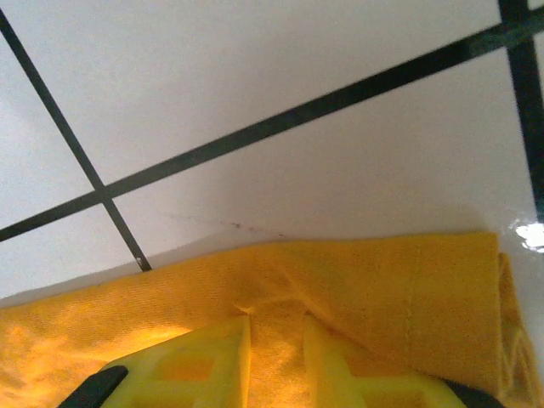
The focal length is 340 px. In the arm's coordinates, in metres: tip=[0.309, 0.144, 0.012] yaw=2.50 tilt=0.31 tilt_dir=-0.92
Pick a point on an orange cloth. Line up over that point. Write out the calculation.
Orange cloth: at (427, 301)
Going straight down, the gripper lands at: (279, 331)
Gap right in the picture ≈ 0.035 m
Gap up in the picture ≈ 0.022 m
Picture right, in the arm's axes = (cos(yaw), sin(yaw)) = (cos(2.50), sin(2.50)) = (-0.801, 0.598)
Picture up, in the arm's axes = (-sin(yaw), cos(yaw)) = (-0.598, -0.801)
Move = gap right × picture right + gap up × picture up = 0.035 × (-0.801, 0.598) + 0.022 × (-0.598, -0.801) = (-0.041, 0.003) m
New position = tip + move = (0.309, 0.144) + (-0.041, 0.003) = (0.268, 0.147) m
Length of the move = √((-0.041)² + 0.003²) = 0.041 m
Already lined up (within 0.02 m)? 0.041 ≥ 0.02, so no
